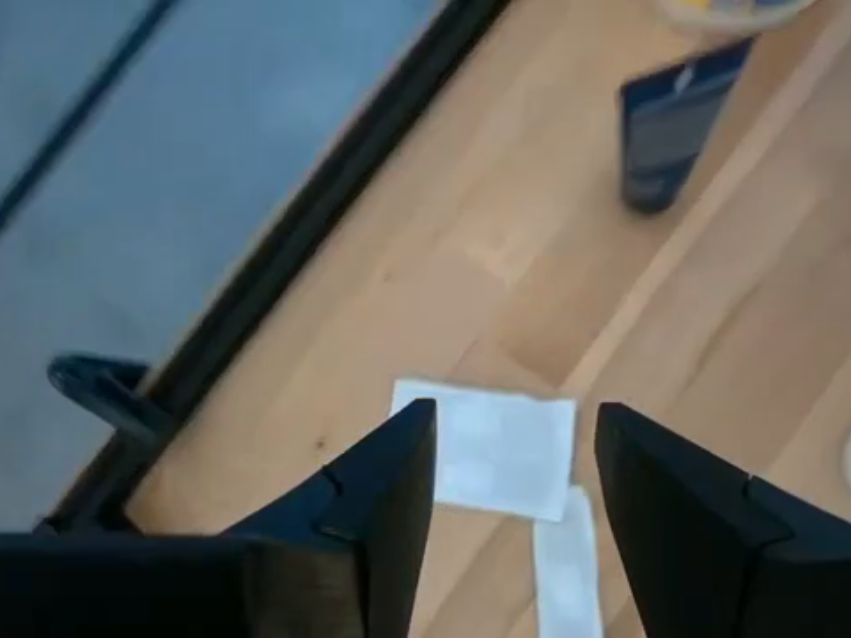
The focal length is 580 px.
Q: If a curtain were drawn across the photo starting from the left edge, would the small black tube at 676,130 be hidden before the centre is? Format: JSON
A: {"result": "no"}
Q: Looking at this photo, which side of the flat white sachet at 500,451 holds the small black tube at 676,130, right or left? Format: JSON
A: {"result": "right"}
